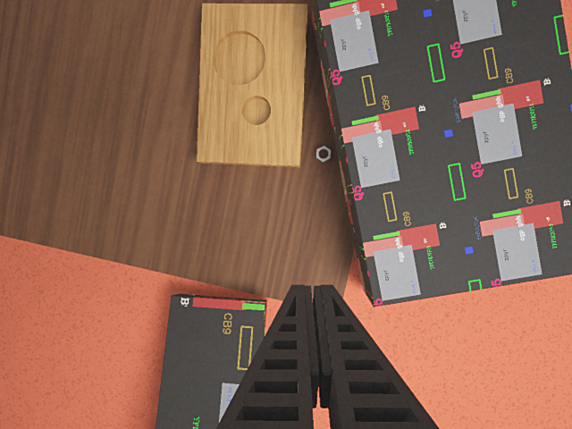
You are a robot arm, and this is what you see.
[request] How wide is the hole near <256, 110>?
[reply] 2.0 cm.
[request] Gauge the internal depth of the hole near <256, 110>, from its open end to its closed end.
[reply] 0.7 cm.
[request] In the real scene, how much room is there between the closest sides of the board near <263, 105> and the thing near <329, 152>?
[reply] 1.1 cm.
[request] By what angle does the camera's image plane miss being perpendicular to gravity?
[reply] 5°.
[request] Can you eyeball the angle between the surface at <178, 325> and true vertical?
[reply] 77°.
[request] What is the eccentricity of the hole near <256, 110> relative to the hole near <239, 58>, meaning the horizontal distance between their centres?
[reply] 3.7 cm.
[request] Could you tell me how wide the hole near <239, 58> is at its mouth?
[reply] 3.6 cm.
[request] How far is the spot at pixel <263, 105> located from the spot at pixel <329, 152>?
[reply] 5.7 cm.
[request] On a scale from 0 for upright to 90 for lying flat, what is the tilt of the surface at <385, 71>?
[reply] 90°.
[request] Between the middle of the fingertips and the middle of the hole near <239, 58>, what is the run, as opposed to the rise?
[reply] 13.9 cm.
